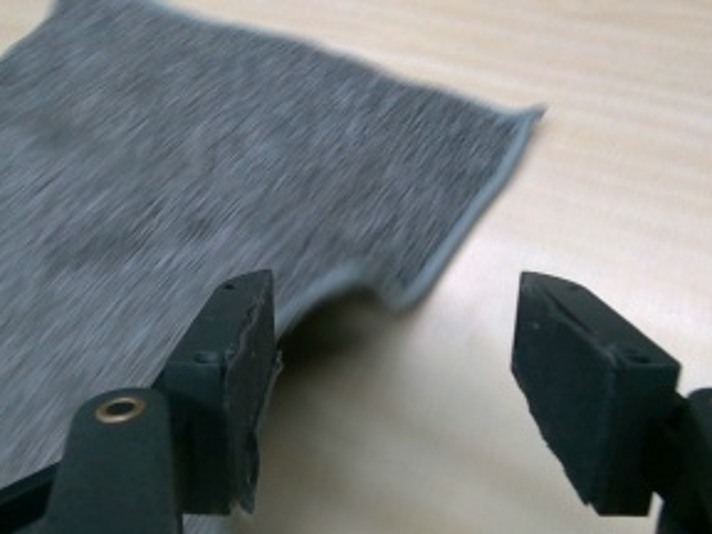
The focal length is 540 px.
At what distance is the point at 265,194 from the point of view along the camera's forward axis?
0.736ft

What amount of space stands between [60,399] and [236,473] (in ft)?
0.484

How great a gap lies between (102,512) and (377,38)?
0.254 meters

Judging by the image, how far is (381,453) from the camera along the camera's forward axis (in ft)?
0.551

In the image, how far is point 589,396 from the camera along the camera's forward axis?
77 millimetres

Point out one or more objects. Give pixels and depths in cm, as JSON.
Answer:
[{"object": "cloth", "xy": [137, 216], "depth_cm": 22.6}]

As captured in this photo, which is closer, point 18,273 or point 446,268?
point 446,268

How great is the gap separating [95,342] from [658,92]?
0.246 metres

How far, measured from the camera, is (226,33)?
0.281 meters

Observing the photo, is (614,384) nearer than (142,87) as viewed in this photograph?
Yes

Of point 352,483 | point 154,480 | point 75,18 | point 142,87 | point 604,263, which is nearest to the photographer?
point 154,480

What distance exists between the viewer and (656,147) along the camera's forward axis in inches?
8.31

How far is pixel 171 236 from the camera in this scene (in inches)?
8.64

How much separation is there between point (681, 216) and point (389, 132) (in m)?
0.117

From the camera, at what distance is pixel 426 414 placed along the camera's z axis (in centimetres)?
17.2

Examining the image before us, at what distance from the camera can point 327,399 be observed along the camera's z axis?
17.9 centimetres

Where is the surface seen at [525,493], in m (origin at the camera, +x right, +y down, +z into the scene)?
(0.050, 0.067, 0.157)

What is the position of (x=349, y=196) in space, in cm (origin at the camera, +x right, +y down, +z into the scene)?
(-0.3, -2.8, 21.8)
